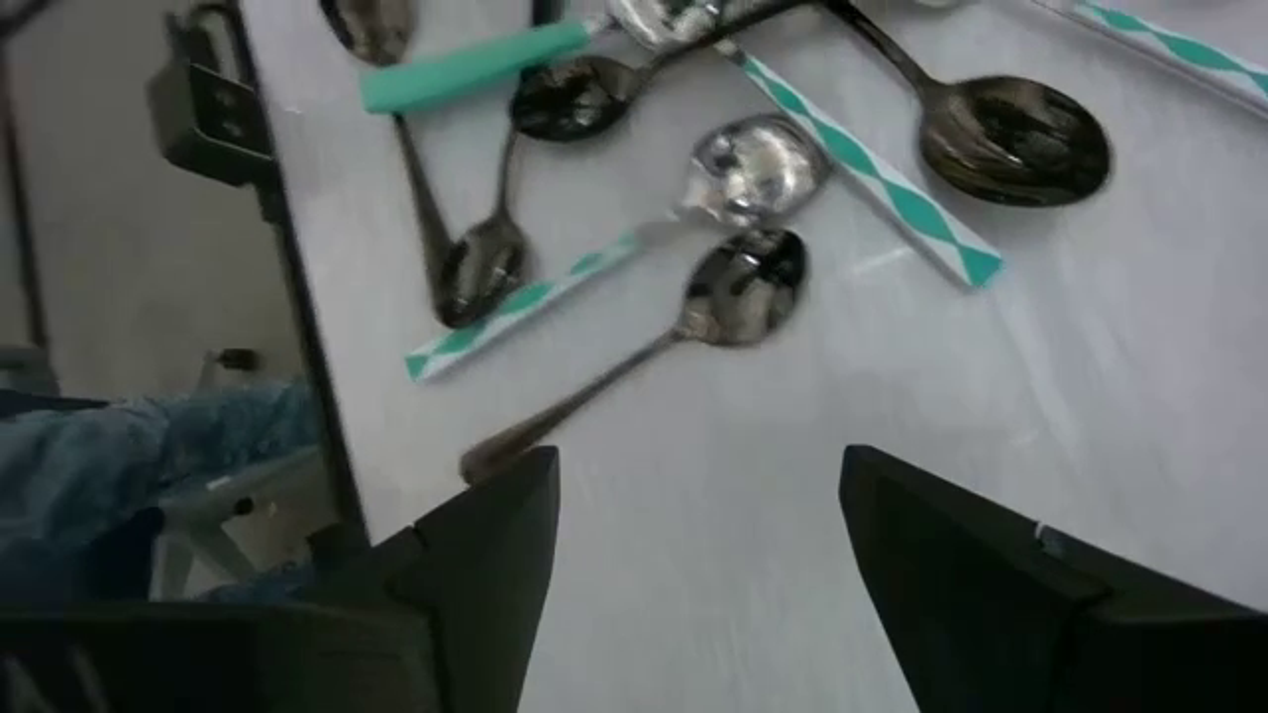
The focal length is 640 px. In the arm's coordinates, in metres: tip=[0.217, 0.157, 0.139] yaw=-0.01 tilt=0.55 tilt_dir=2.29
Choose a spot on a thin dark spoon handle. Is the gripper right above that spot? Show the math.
Thin dark spoon handle: at (500, 446)
Going straight down, the gripper lands at: (808, 424)
Gap right in the picture ≈ -0.130 m
Gap up in the picture ≈ -0.012 m
Picture right, in the arm's axes = (cos(yaw), sin(yaw)) = (cos(-0.01), sin(-0.01)) = (1.000, -0.010)
Picture up, in the arm's axes = (-sin(yaw), cos(yaw)) = (0.010, 1.000)
Move = gap right × picture right + gap up × picture up = -0.130 × (1.000, -0.010) + (-0.012) × (0.010, 1.000) = (-0.130, -0.011) m
Goal = tip + move = (0.217, 0.157) + (-0.130, -0.011) = (0.087, 0.146) m
Distance to move = √((-0.130)² + (-0.011)²) = 0.130 m
Lined up (within 0.02 m)? 0.130 ≥ 0.02, so no
